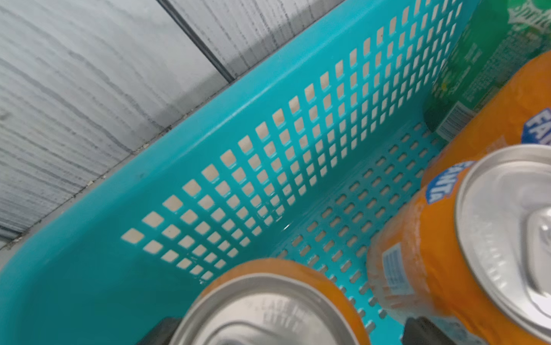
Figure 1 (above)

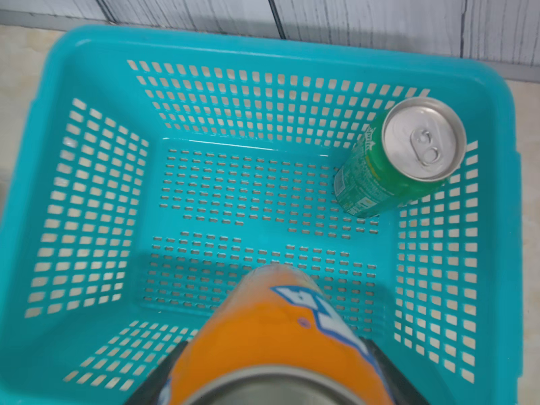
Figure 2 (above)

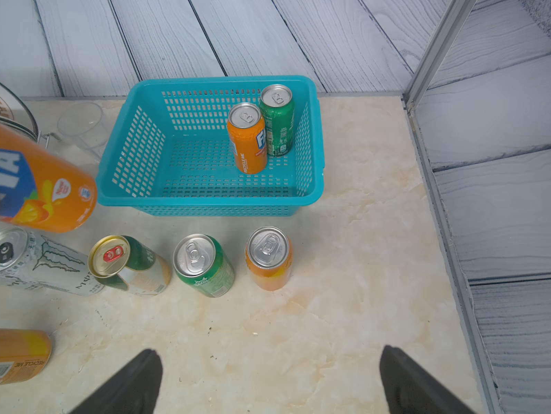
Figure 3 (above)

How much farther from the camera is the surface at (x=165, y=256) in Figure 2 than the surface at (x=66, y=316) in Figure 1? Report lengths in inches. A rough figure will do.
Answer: 6
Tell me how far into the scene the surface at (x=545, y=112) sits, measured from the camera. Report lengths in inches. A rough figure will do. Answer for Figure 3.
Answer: 13
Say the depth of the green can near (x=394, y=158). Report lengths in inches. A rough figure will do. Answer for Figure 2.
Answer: 6
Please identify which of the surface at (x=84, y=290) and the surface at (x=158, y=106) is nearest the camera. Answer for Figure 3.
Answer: surface at (x=84, y=290)
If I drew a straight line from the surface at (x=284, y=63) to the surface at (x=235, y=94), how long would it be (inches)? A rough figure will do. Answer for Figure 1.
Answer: 1
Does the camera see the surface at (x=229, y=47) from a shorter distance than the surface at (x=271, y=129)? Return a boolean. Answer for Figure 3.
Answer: false
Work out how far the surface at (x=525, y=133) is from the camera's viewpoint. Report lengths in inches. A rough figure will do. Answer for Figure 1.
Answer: 4
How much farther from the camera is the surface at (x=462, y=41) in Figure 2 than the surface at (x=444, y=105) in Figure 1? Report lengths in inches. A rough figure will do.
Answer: 3
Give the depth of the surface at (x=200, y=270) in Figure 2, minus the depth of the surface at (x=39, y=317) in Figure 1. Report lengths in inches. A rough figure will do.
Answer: 6
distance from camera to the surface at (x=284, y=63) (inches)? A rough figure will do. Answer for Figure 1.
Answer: 5
